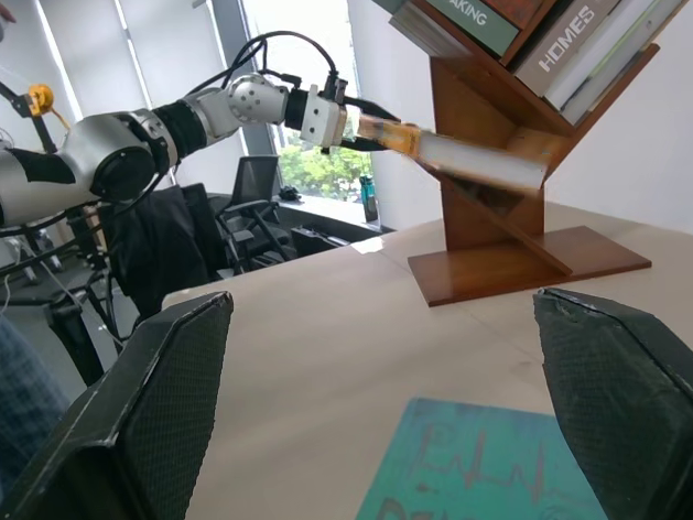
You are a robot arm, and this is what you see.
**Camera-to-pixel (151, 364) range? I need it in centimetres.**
Estimated at 6.6 centimetres.

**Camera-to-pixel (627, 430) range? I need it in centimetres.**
Estimated at 6.7 centimetres.

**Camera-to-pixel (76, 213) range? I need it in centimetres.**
Estimated at 41.8 centimetres.

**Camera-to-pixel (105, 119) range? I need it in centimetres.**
Estimated at 40.9 centimetres.

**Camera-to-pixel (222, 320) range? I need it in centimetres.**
Estimated at 9.5 centimetres.

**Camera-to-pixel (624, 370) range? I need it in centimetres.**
Estimated at 6.8 centimetres.

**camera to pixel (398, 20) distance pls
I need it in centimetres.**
That's 53.6 centimetres.

